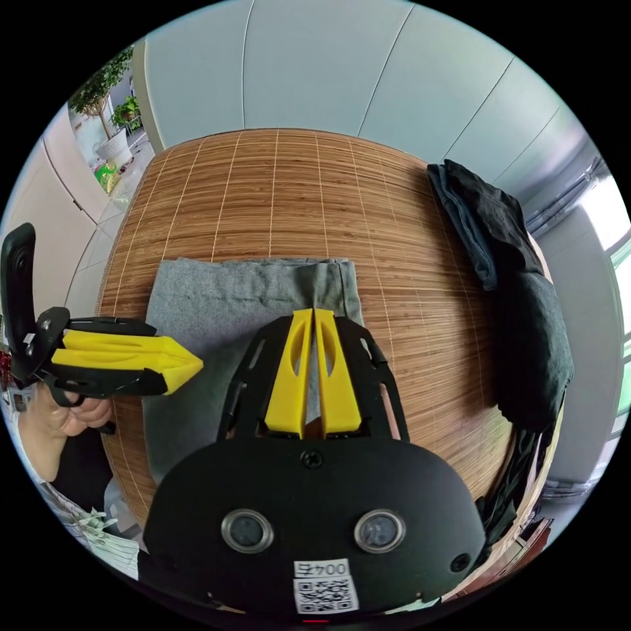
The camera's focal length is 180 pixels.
From this vantage point, how far off is point (x=154, y=284)? No need to be exact. Write numbers in words. -> fifteen centimetres
Compare the depth of point (x=455, y=395) and point (x=402, y=444); which is closer to the camera? -> point (x=402, y=444)
distance from camera to point (x=191, y=299)? No need to be exact. Write numbers in words. -> sixteen centimetres
Of point (x=185, y=308) and point (x=246, y=171), which sits deeper in the scene? -> point (x=246, y=171)
what's the real distance point (x=246, y=171) to point (x=154, y=284)
No need to be exact. Write numbers in words. -> twenty centimetres
Distance from point (x=181, y=213) to point (x=455, y=395)? No need to be exact. Write numbers in words. -> forty-six centimetres
how far point (x=185, y=308) from point (x=191, y=299)
No need to be exact. Write numbers in words. -> one centimetre
